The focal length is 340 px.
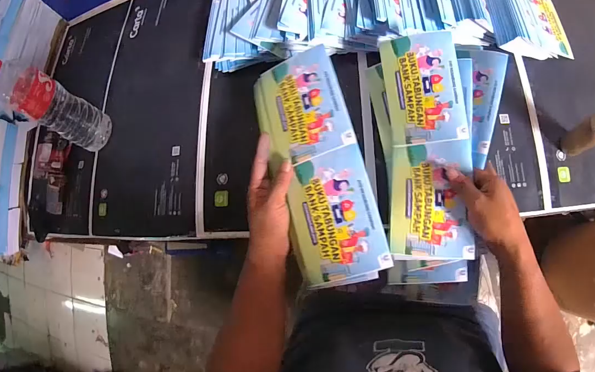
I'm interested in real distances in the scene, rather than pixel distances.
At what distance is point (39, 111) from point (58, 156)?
222mm

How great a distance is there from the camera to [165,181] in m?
0.586

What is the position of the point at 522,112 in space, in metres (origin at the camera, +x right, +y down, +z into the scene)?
(0.365, -0.121, 0.458)

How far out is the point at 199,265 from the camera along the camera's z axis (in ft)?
4.570

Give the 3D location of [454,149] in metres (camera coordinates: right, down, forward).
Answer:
(0.197, -0.046, 0.395)

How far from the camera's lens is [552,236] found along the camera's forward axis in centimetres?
97.8

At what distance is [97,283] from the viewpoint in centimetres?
153.6

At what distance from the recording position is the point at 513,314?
32.1 cm

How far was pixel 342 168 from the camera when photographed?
1.332ft

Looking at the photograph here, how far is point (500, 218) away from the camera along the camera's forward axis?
331 mm

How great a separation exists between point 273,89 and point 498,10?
40.5 cm

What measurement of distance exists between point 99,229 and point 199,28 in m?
0.463

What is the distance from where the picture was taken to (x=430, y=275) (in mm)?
398

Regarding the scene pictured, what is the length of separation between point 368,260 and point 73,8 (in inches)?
40.63

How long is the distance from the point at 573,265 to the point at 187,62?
4.027 ft

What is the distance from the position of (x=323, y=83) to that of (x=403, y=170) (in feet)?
0.512

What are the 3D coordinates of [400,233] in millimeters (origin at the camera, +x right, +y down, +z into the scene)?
(123, 57, 393)

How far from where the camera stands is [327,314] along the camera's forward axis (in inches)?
19.47
